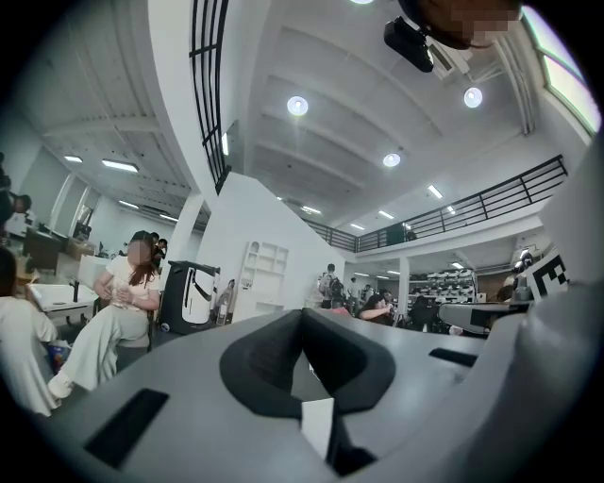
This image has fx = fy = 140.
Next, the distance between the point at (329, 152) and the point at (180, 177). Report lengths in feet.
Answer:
17.2
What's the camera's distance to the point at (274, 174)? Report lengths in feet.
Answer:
22.4
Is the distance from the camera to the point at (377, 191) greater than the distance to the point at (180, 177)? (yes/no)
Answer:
Yes
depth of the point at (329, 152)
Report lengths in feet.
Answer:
17.4
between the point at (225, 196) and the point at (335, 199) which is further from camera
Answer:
point at (335, 199)
